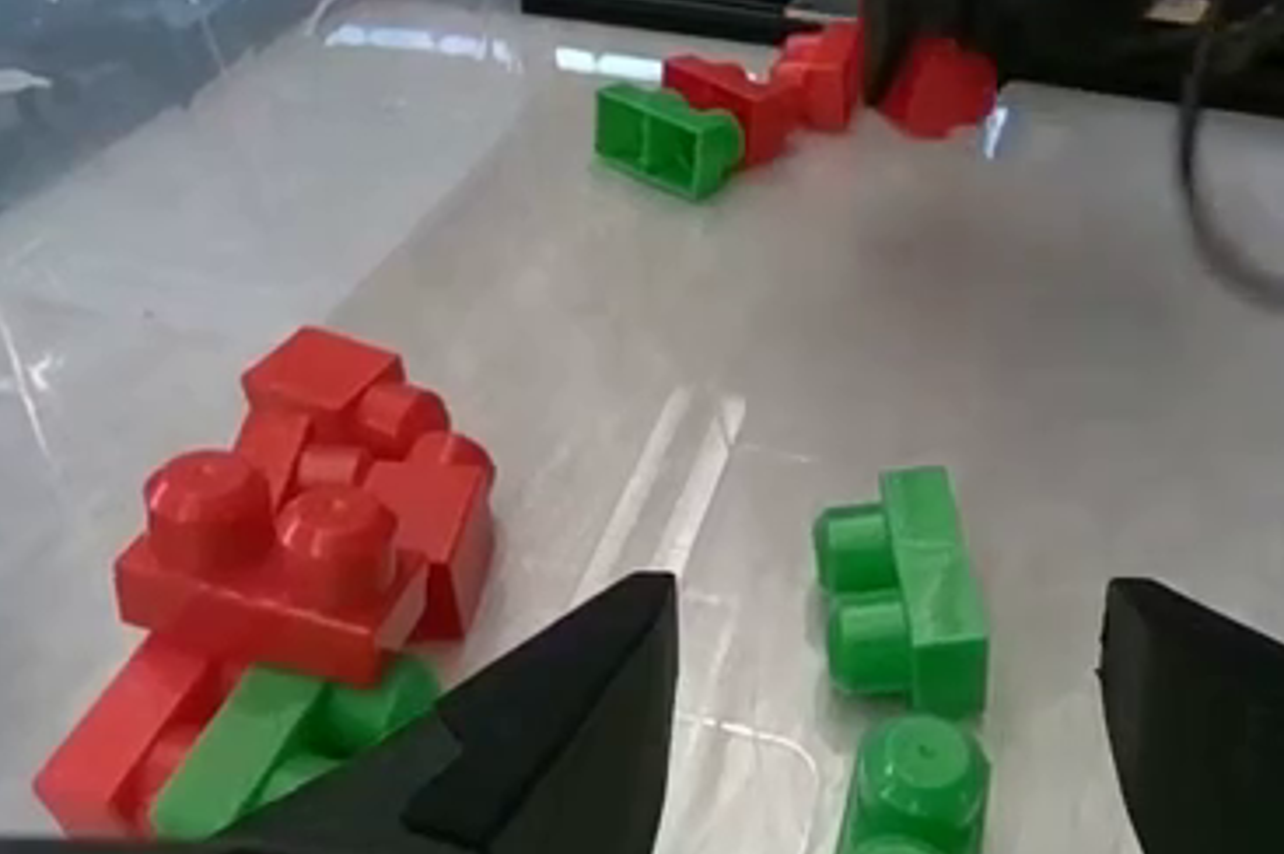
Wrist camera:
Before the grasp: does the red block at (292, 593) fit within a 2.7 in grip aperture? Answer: yes
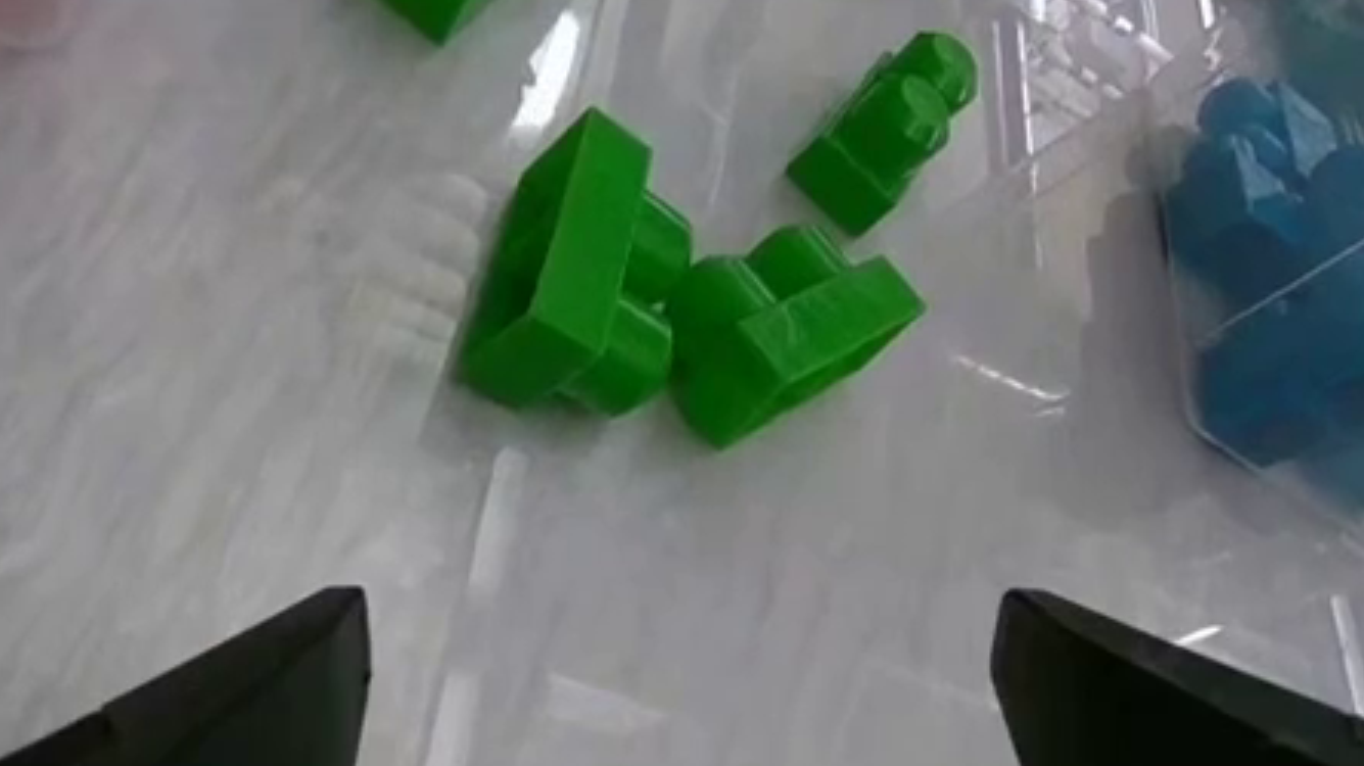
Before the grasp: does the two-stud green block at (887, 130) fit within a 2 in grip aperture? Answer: yes
